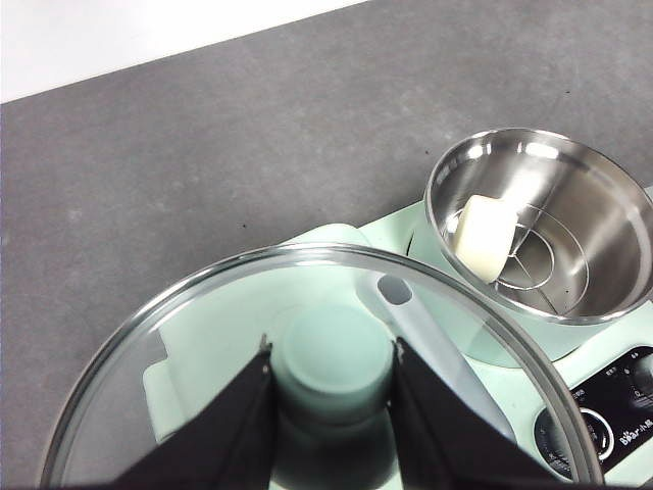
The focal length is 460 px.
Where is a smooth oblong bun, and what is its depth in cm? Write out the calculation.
Position in the image: (484, 237)
Edge pixels: (455, 231), (510, 245)
Apparent size = √((510 − 455)² + (245 − 231)²) = 57 px
Actual size ≈ 3.9 cm
Distance from the camera = focal length × actual size ÷ apparent size = 460 × 3.9 ÷ 57 = 31.5 cm
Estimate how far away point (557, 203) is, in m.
0.36
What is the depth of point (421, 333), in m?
0.26
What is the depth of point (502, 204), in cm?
34.1
